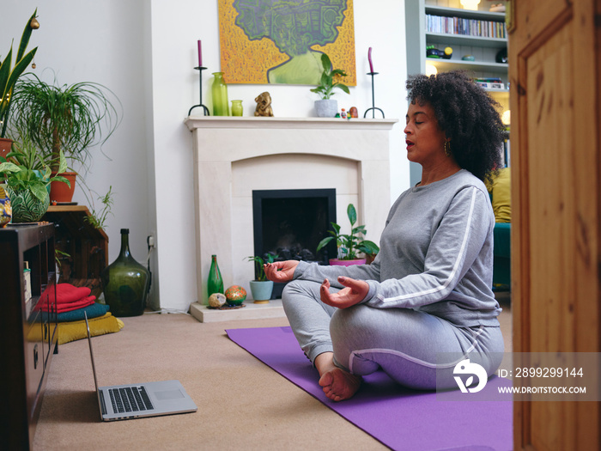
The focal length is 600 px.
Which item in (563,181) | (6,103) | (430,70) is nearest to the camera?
(563,181)

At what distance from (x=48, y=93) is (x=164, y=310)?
142 centimetres

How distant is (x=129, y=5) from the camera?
3998 millimetres

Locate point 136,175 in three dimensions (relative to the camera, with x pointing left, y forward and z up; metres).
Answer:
(1.10, 4.02, 0.33)

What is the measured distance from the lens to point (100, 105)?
393 centimetres

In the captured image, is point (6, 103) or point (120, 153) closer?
point (6, 103)

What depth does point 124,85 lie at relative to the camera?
3.99m

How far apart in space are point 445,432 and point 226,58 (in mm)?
2888

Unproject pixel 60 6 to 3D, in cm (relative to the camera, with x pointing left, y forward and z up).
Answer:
(155, 387, 141)

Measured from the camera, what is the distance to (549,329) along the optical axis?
85cm

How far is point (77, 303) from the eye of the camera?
9.08 feet

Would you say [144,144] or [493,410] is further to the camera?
[144,144]

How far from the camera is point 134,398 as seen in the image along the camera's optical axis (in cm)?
179

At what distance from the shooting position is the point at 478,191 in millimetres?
1731

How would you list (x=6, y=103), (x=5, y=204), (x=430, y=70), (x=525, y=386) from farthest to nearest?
(x=430, y=70) > (x=6, y=103) > (x=5, y=204) > (x=525, y=386)

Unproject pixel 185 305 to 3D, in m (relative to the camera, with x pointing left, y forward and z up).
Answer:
(0.71, 3.69, -0.49)

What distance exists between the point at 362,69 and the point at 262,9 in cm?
77

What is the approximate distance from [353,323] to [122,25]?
10.4 ft

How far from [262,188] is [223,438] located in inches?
97.7

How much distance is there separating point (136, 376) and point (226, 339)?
728mm

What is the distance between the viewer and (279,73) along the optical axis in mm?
3834

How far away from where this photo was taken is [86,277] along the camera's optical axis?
12.0 ft

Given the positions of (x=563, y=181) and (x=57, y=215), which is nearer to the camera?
(x=563, y=181)
